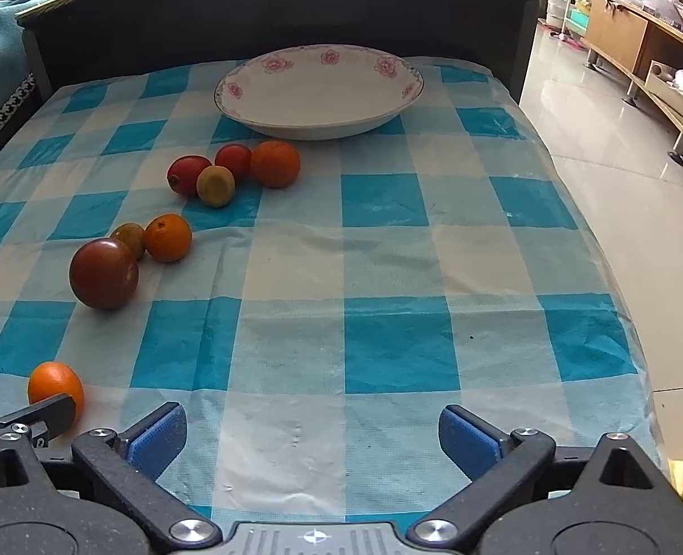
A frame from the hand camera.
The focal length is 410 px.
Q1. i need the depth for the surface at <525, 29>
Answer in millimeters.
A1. ~378 mm

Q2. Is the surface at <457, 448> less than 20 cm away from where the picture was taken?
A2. Yes

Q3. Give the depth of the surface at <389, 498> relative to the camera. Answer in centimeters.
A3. ~15.0 cm

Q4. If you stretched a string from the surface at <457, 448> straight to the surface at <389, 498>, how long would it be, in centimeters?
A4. ~5.8 cm

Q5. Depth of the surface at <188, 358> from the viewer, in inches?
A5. ~7.6 in

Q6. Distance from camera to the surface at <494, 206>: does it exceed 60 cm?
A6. No

